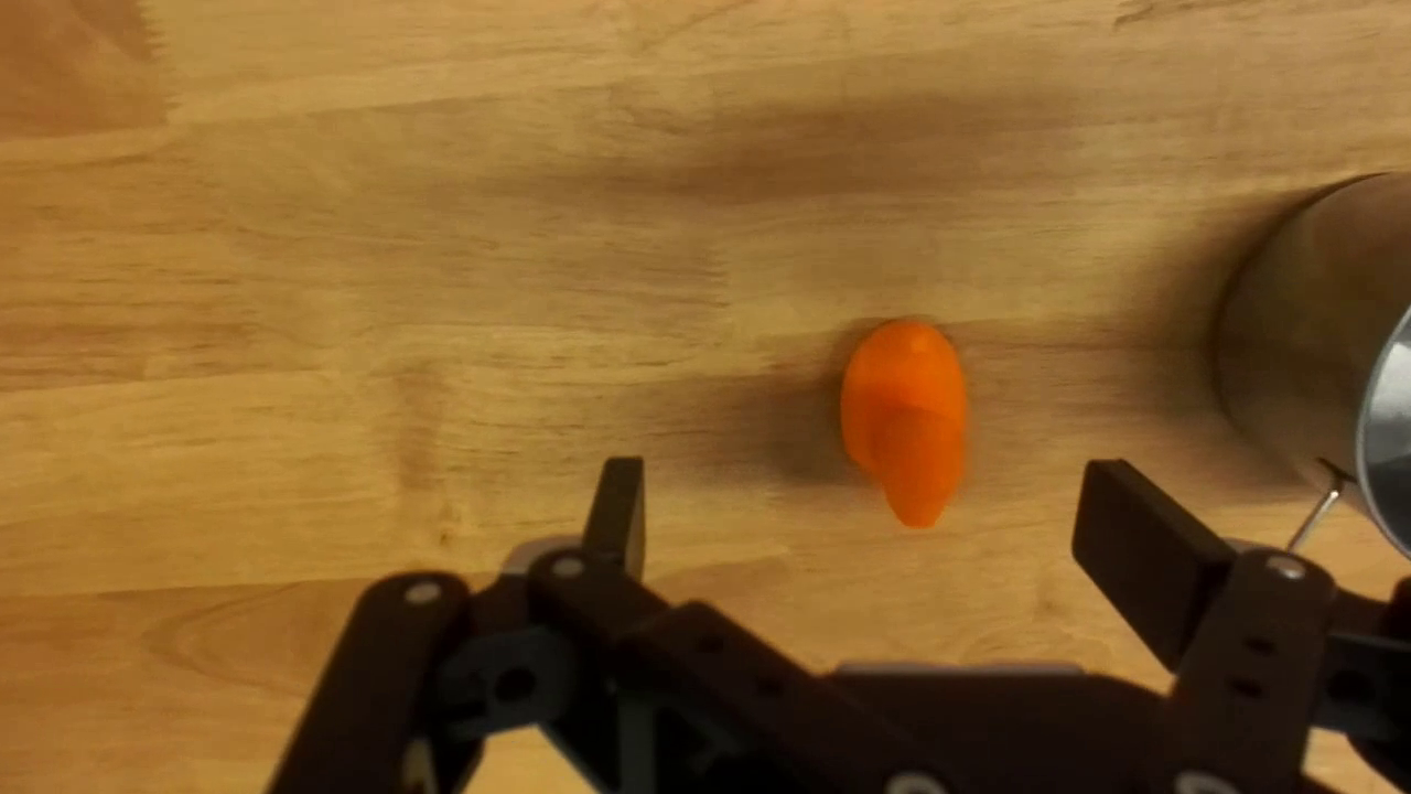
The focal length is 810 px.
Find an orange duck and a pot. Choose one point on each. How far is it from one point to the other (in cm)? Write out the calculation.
Orange duck: at (906, 414), depth: about 21.8 cm
Pot: at (1295, 343), depth: about 19.9 cm
Difference in the image plane: about 9.3 cm
Depth difference = 21.8 - 19.9 = 1.9 cm
Distance = sqrt(difference in the image plane^2 + depth difference^2) = sqrt(9.3^2 + 1.9^2) = 9.5 cm
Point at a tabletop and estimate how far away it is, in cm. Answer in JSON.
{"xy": [331, 254], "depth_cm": 24.8}
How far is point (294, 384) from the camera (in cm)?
26.3
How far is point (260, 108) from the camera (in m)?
0.236
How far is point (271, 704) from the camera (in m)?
0.304
